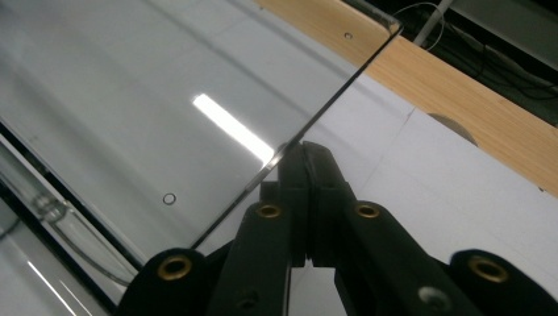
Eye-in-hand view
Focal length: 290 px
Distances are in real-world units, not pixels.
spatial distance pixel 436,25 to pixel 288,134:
1.465 m
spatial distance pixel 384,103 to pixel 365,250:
0.129 m
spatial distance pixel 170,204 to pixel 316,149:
0.063 m
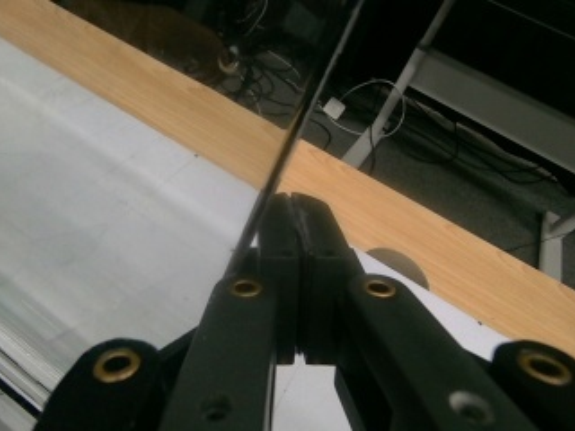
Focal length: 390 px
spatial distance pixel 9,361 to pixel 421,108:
1.949 m
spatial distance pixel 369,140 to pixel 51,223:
1.454 m
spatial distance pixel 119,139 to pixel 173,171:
0.044 m
